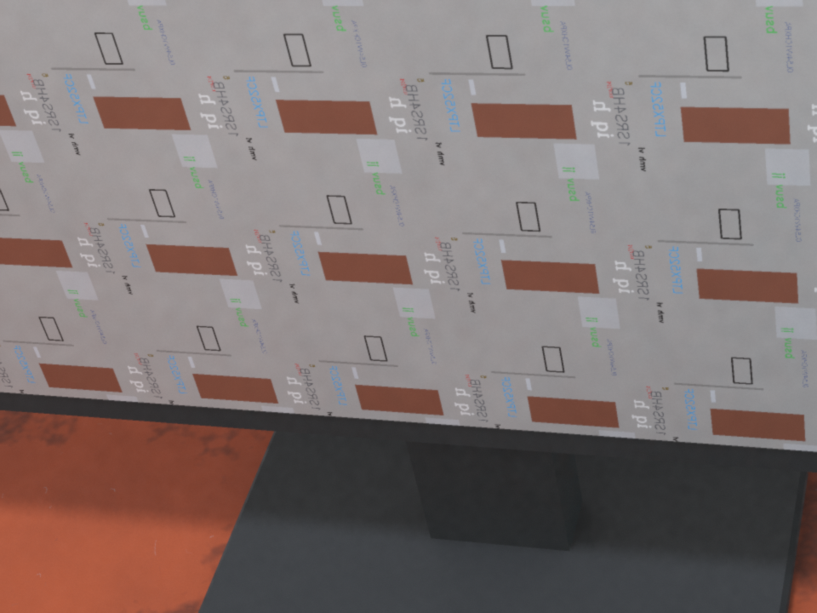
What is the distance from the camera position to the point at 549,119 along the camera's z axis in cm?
54.8

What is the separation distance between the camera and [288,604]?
70.9cm

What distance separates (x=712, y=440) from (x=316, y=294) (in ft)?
0.47

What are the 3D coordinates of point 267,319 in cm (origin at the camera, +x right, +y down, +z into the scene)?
(-4.9, 0.5, 64.2)

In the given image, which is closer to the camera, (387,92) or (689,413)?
(387,92)

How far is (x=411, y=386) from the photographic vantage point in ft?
2.12

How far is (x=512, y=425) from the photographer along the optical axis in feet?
2.12

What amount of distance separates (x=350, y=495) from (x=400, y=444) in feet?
0.10

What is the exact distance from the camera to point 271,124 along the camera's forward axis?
578 mm

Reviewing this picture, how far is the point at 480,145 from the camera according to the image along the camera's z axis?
562mm

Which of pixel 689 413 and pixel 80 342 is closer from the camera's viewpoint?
pixel 689 413

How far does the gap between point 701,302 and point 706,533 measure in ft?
0.48

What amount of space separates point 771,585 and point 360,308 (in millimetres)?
185

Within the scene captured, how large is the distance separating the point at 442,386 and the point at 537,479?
62mm

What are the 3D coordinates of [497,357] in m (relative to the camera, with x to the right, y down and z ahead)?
(0.030, 0.017, 0.625)

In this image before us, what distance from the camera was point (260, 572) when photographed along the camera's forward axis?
72.3cm

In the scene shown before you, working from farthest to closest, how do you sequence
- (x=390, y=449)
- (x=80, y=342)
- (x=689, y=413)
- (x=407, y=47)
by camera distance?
(x=390, y=449), (x=80, y=342), (x=689, y=413), (x=407, y=47)

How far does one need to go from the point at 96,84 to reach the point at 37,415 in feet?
0.91

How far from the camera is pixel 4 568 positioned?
0.76 m

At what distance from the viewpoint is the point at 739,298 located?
0.58 metres

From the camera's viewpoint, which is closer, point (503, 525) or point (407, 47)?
point (407, 47)

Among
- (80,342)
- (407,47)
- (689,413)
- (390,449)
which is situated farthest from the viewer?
(390,449)

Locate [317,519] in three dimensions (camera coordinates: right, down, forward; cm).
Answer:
(-3.6, 8.5, 73.8)
